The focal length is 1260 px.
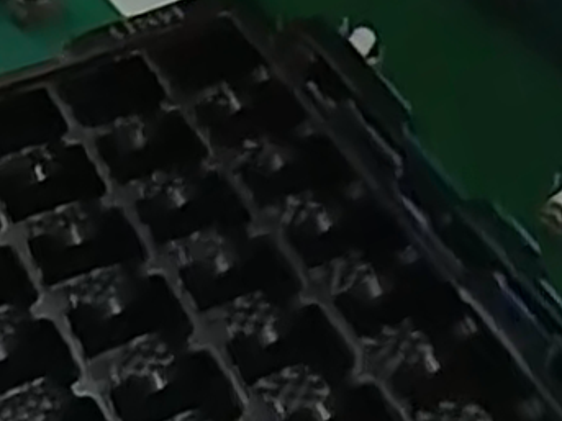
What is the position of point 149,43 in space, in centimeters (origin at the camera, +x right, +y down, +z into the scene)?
(-4.8, -6.1, 46.4)

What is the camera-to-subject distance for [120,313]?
0.399m

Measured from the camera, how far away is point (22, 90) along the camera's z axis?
448mm

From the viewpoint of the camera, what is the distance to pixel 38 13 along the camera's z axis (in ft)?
2.151

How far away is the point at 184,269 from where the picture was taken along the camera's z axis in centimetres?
40.1

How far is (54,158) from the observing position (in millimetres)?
448

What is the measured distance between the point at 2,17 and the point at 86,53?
218mm

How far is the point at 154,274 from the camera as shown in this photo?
0.394 m

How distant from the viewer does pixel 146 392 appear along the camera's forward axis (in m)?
0.378

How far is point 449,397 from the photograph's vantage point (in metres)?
0.393

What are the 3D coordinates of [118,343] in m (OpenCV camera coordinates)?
(-0.052, 0.043, 0.404)

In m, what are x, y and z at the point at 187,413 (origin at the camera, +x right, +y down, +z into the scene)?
(-0.029, 0.062, 0.383)

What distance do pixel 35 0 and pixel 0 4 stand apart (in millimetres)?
21

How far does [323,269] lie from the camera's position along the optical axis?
0.433m

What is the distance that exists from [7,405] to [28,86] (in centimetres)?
12.1

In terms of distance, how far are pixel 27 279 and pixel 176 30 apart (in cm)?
11.7
